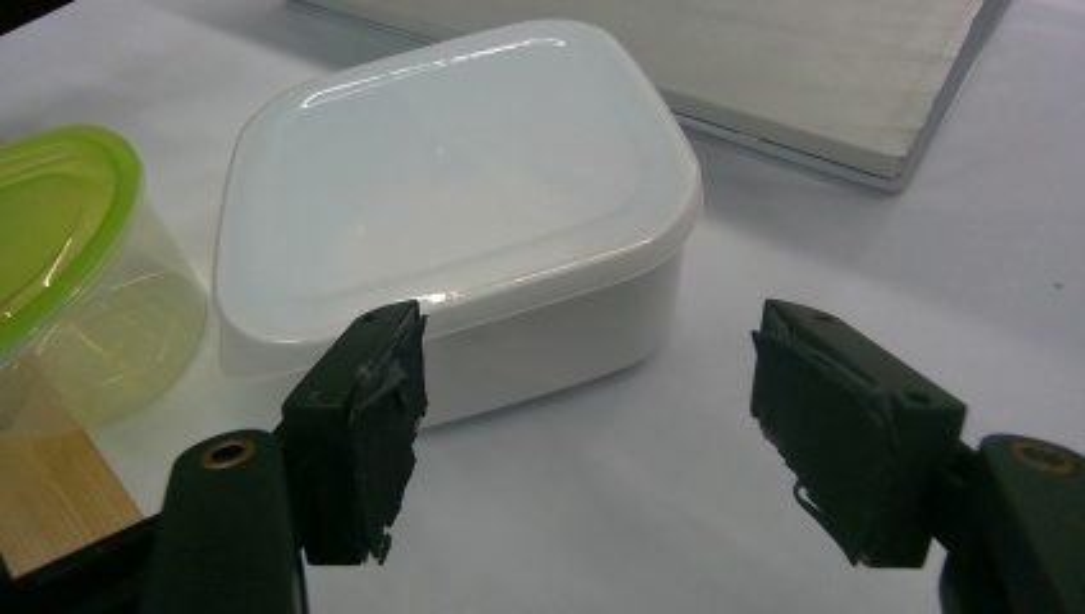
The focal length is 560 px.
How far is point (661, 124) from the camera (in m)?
0.149
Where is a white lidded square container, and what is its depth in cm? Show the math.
Location: (456, 223)
Edges: (216, 294), (697, 163)
Size in pixels = sqrt((697 - 216)^2 + (294 - 163)^2) = 499 px
Actual size: about 12.2 cm
Depth = focal length * actual size / size in pixels = 560 * 12.2 / 499 = 13.7 cm
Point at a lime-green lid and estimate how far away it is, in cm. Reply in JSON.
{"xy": [60, 251], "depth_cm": 15.7}
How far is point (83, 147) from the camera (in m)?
0.186
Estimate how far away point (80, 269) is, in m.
0.150
